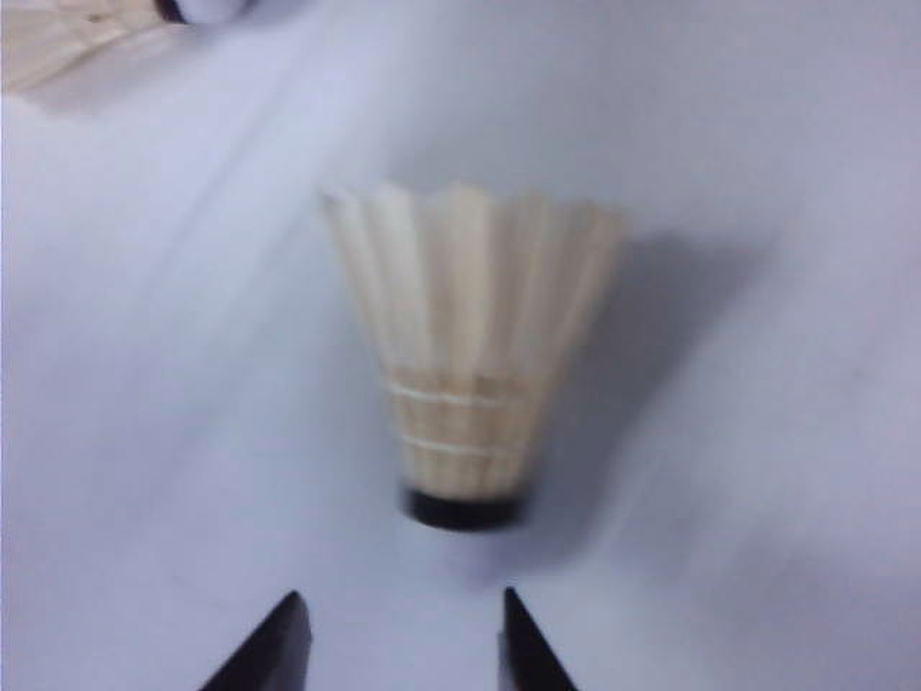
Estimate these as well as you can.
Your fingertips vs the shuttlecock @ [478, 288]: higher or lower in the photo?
Lower

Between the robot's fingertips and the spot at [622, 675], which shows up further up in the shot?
The robot's fingertips

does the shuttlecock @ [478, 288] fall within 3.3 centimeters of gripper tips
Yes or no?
No

